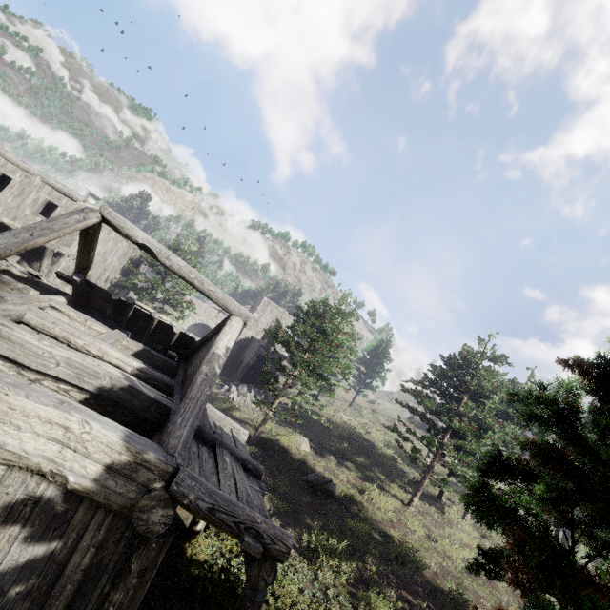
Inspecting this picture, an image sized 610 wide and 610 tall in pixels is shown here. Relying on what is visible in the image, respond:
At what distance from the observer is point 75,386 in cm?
615

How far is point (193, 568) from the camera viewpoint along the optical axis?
764 centimetres

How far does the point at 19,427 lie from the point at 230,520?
3.19m

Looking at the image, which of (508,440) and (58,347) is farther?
(508,440)

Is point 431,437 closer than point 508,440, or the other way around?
point 431,437

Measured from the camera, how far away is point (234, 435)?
8734mm

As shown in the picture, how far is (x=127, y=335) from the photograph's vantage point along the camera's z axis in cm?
1111

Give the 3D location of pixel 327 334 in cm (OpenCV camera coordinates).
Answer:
(118, 153, 1608)

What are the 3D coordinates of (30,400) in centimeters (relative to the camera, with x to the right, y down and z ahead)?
(-359, 126, 400)

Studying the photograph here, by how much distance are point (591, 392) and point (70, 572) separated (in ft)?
24.7

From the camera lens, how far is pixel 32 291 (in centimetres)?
925

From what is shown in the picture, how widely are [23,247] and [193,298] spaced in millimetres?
29493

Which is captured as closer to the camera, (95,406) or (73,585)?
(73,585)

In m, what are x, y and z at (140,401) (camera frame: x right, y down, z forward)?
(-3.46, 2.03, 6.41)

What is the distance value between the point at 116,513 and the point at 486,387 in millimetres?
18828

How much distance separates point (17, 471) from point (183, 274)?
576 centimetres

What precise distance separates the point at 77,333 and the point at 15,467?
4796mm

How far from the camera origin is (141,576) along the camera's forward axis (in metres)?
4.26

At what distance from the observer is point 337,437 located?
26.3 m

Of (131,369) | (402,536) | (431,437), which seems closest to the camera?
(131,369)

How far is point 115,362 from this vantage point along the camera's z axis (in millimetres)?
8102

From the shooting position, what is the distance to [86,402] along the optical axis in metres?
6.21

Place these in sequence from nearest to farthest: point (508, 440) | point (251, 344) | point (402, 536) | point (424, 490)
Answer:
point (402, 536)
point (508, 440)
point (424, 490)
point (251, 344)
